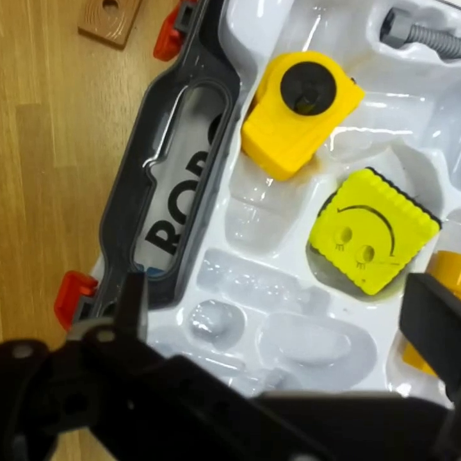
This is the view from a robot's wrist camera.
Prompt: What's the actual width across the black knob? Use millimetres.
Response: ~30 millimeters.

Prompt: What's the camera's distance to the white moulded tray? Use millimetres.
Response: ~258 millimeters.

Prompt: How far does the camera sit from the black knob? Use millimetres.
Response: ~250 millimeters.

